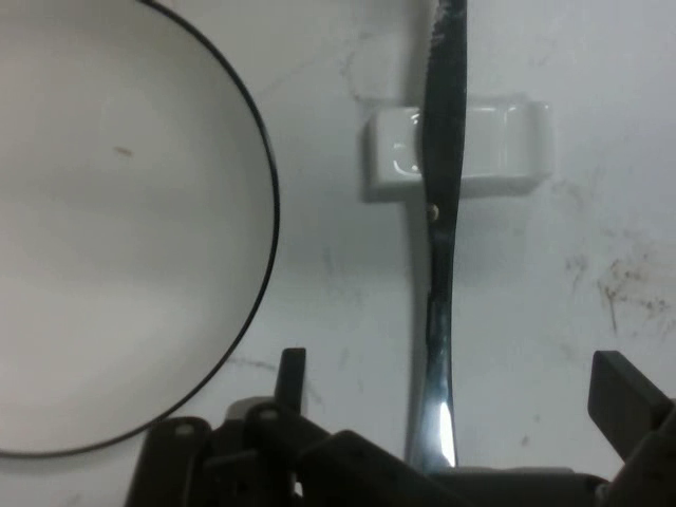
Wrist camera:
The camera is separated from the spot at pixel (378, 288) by 28.4 cm.
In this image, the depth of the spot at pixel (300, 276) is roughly 28.4 cm.
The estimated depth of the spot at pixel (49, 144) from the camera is 28.4 cm.
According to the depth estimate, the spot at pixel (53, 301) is 28.0 cm from the camera.
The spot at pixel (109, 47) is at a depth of 28.5 cm.
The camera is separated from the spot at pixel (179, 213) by 28.3 cm.
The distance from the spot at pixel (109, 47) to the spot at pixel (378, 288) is 16.1 cm.
